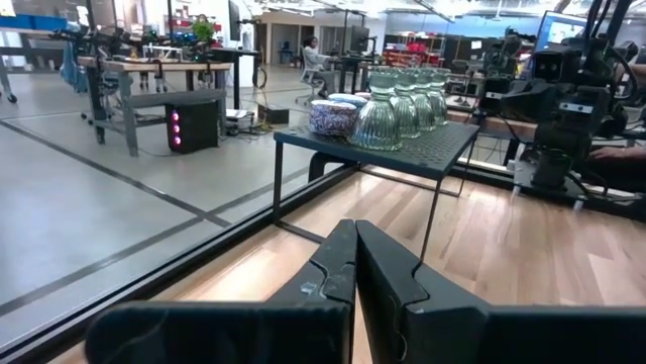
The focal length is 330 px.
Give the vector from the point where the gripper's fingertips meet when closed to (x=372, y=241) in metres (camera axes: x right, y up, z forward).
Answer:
(0.003, 0.005, -0.022)

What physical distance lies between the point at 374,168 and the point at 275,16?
3881 mm

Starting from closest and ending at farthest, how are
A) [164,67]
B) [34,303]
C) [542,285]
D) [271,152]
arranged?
[542,285] → [34,303] → [164,67] → [271,152]

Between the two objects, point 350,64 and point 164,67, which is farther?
point 350,64

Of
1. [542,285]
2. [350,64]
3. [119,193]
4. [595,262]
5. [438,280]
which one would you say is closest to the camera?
[438,280]

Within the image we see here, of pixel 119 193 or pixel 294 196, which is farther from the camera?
pixel 119 193

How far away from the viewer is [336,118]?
42.2 cm

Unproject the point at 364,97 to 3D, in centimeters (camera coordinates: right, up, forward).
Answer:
(5.7, 13.0, 47.6)

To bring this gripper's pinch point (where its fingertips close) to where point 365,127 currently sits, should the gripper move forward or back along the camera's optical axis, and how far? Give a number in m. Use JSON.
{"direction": "forward", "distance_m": 0.299}

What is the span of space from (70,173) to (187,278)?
8.739 feet

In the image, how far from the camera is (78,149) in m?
2.820

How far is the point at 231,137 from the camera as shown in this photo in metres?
3.593

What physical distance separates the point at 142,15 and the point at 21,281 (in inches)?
115.64

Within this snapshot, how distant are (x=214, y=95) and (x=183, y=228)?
5.561 ft

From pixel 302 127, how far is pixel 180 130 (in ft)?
8.974

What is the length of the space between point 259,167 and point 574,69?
8.349ft

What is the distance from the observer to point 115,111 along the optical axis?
306.0 cm

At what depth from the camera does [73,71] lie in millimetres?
3431

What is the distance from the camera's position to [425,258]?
434 mm

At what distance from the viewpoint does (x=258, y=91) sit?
13.012 feet

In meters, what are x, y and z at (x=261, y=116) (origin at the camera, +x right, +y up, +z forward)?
(-0.693, 0.763, 3.577)

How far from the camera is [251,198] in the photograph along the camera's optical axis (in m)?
2.280

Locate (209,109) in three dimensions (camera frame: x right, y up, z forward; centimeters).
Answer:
(-108.1, 71.7, 304.3)

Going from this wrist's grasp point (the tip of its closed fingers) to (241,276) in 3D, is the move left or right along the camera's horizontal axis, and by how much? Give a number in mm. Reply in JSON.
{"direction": "left", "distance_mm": 104}

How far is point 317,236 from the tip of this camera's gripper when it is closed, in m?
0.355

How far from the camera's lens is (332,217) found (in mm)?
515

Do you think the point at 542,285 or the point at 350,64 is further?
the point at 350,64
